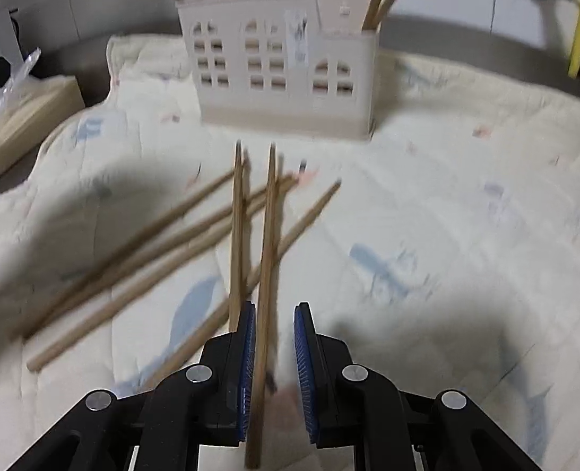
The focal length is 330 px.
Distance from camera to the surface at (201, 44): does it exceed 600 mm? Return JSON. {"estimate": false}
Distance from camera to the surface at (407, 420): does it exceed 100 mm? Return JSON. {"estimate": false}
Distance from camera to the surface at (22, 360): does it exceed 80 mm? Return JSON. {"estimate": true}
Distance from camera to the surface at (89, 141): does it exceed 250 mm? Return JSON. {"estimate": true}
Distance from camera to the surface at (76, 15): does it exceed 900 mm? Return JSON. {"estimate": false}
